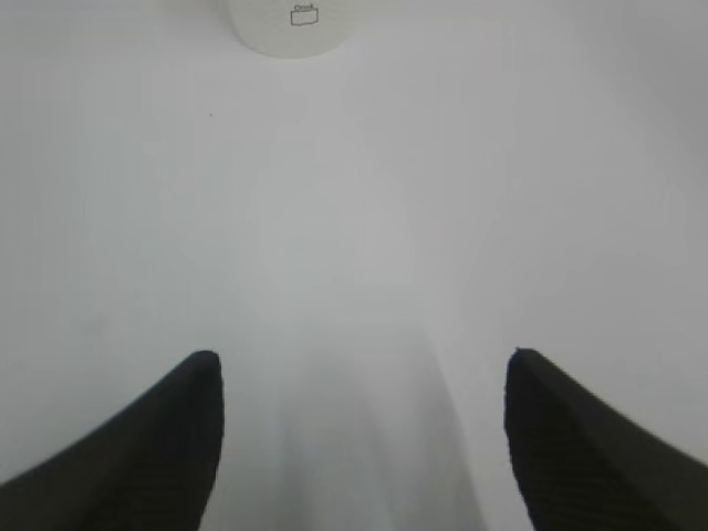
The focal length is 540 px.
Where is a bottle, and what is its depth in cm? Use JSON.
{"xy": [281, 28], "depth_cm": 24.3}
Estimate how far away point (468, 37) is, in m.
0.272
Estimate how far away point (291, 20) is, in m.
0.239
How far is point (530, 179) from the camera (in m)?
0.215
